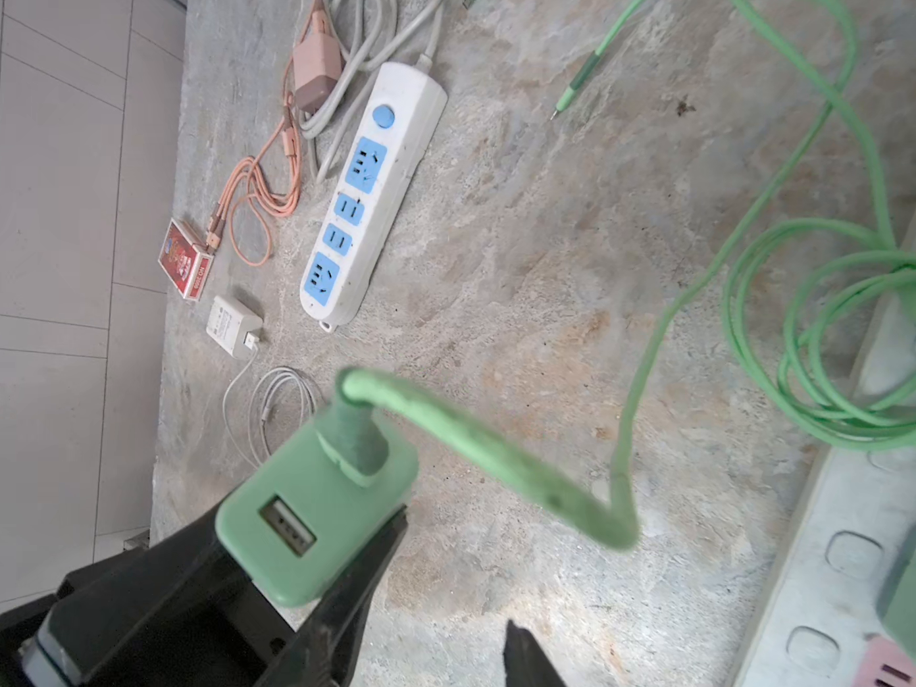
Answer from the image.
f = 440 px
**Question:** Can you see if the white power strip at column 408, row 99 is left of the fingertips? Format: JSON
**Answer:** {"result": true}

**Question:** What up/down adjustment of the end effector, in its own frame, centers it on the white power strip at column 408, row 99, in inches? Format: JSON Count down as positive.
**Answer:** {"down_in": -4.9}

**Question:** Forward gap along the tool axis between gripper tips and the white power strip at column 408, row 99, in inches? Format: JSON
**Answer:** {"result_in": 13.0}

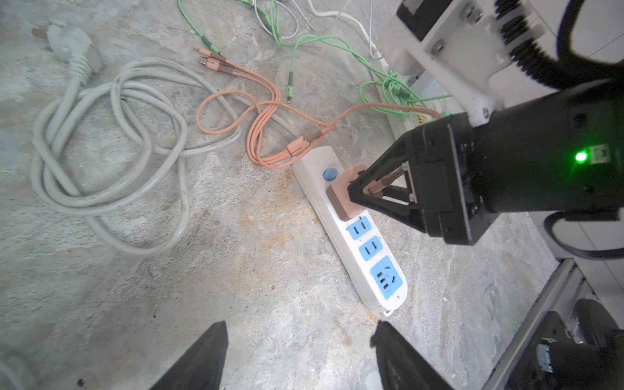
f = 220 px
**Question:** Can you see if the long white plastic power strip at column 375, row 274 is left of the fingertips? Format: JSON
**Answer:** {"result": false}

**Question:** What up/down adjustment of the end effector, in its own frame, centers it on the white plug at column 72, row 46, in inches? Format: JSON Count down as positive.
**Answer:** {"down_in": -4.6}

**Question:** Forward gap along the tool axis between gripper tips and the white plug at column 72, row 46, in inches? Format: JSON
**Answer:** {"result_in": 6.7}

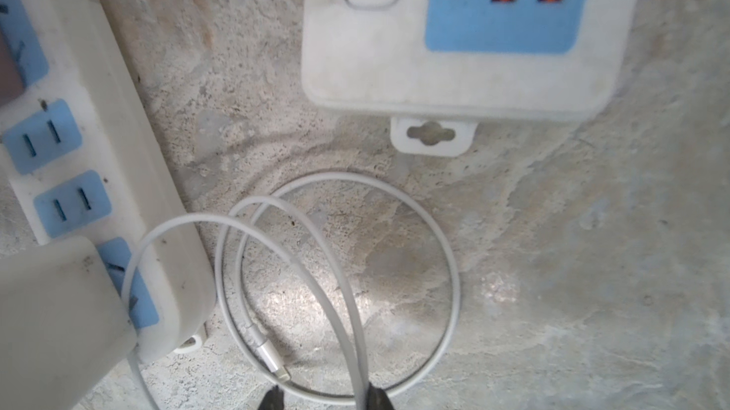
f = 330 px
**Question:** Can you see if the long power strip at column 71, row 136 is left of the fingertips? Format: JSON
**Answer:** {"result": true}

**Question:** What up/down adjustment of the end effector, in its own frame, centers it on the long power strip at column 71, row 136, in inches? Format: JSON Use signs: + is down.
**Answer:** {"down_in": -2.3}

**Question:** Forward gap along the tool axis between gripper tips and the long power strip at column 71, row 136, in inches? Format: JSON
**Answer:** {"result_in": 2.2}

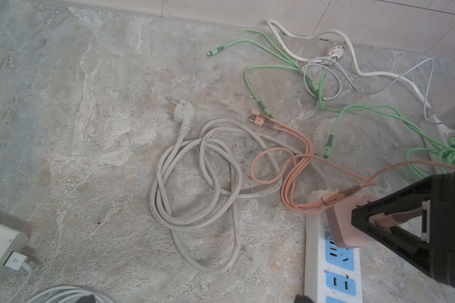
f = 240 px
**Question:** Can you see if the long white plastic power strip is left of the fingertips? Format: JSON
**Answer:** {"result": false}

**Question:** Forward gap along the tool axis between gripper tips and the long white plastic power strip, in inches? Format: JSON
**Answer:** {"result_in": 4.9}

